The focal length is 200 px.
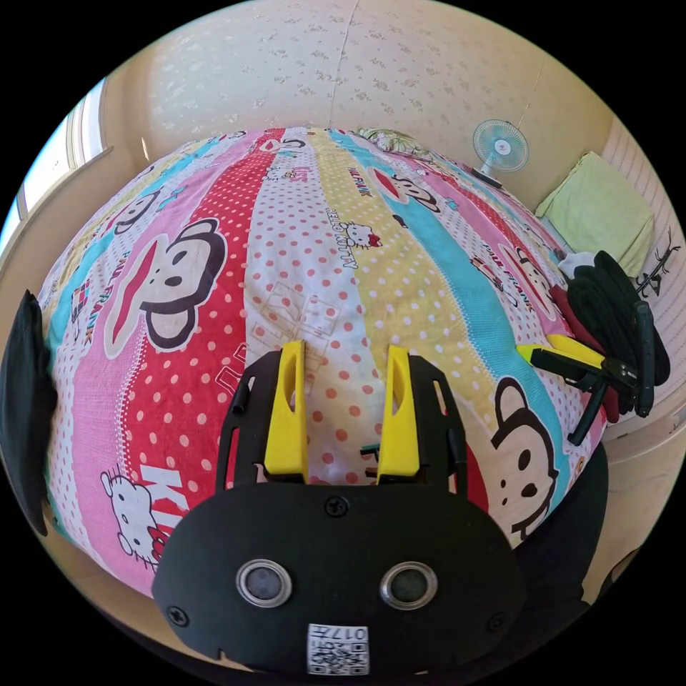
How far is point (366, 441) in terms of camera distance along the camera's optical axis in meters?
0.14

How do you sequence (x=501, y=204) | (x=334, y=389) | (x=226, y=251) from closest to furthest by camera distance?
(x=334, y=389) < (x=226, y=251) < (x=501, y=204)

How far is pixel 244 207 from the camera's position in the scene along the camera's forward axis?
0.834 ft

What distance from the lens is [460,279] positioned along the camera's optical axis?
10.17 inches

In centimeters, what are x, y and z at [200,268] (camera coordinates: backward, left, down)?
(-19.0, 17.3, -9.7)

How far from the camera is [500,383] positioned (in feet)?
0.61

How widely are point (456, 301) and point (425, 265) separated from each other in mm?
66

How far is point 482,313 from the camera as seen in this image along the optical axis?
0.771 feet

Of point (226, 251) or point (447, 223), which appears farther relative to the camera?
point (447, 223)

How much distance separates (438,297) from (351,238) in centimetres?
13.7

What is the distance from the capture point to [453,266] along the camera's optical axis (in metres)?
0.27

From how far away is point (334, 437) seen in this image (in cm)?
13.5

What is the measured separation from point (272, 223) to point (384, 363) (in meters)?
0.24

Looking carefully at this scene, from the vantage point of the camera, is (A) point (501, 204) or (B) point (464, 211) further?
(A) point (501, 204)

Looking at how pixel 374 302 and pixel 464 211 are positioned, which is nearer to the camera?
pixel 374 302

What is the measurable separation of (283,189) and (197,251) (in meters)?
0.21

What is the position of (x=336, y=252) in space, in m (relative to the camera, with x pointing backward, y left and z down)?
(-0.226, 0.012, -0.118)

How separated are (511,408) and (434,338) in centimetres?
12.1

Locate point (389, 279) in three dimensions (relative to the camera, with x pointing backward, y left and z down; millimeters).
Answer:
(-220, -49, -81)

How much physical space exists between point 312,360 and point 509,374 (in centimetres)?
22.6

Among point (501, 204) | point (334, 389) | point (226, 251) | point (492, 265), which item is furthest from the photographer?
point (501, 204)

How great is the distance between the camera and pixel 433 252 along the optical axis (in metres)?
0.28

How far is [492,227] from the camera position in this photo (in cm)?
41.5
